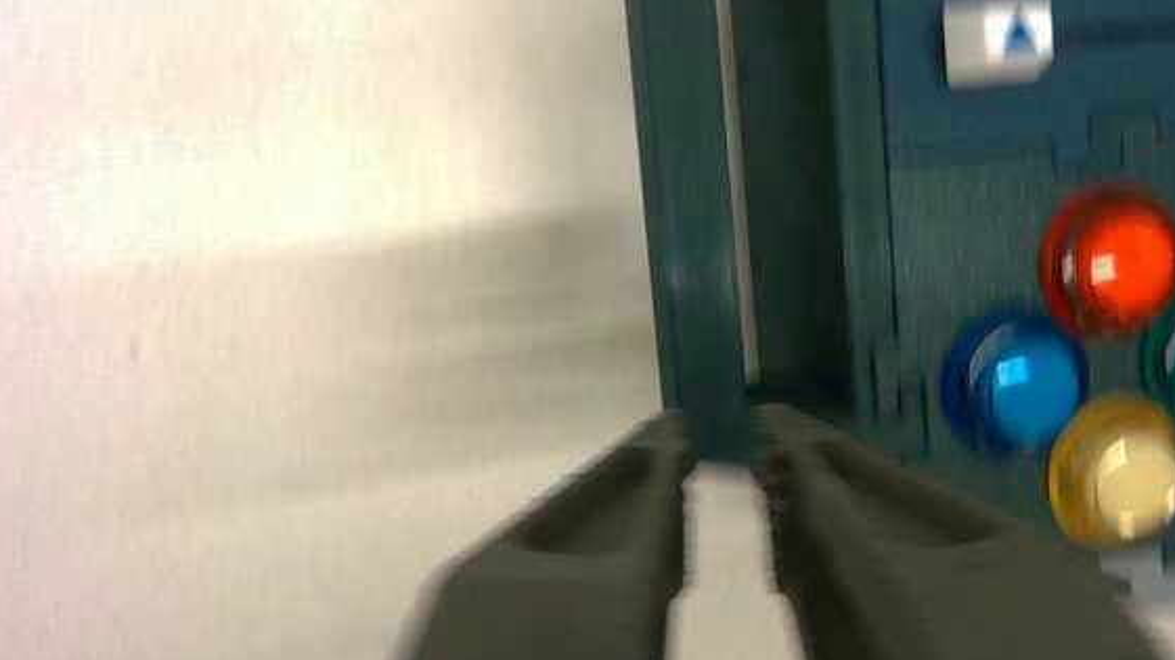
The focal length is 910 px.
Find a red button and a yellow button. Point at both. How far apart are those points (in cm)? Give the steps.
Red button: pixel (1113, 242), depth: about 18.7 cm
Yellow button: pixel (1119, 449), depth: about 19.4 cm
Offset in the image plane: about 4.4 cm
Depth offset = 19.4 - 18.7 = 0.7 cm
Straight-line distance = sqrt(offset in the image plane^2 + depth offset^2) = sqrt(4.4^2 + 0.7^2) = 4.5 cm
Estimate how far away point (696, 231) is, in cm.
18.4
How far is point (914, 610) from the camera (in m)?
0.08
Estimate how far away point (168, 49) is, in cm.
23.9
